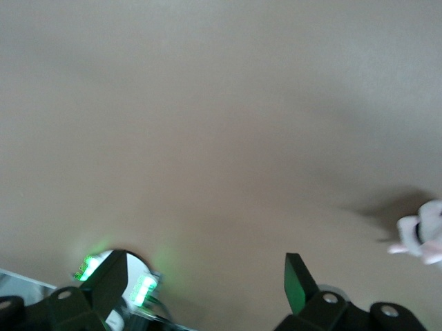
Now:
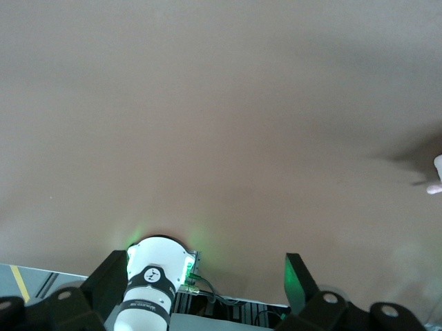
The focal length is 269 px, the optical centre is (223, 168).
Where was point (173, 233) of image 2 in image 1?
[140, 251]
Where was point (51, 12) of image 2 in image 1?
[65, 20]
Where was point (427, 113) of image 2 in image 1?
[396, 176]
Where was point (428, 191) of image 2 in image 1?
[389, 250]
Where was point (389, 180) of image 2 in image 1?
[356, 233]
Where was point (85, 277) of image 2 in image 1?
[37, 282]
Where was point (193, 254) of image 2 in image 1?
[157, 277]
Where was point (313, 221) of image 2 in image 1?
[279, 261]
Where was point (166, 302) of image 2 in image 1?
[119, 323]
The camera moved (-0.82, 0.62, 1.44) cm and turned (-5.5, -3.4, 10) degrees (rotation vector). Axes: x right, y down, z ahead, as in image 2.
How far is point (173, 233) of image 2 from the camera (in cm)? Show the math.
Same point in image 1: (140, 251)
Lens distortion: small
Without the rotation = (140, 251) rotated by (5.5, 3.4, -10) degrees = (172, 234)
Shift in x = 172 − 173 = -1 px, too small to triangulate
Depth ≈ 70.0 cm
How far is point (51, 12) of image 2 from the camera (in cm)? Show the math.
Same point in image 1: (65, 20)
Lens distortion: small
Without the rotation = (65, 20) rotated by (5.5, 3.4, -10) degrees = (52, 20)
Shift in y = 20 − 12 = 8 px, too small to triangulate
Depth ≈ 43.2 cm
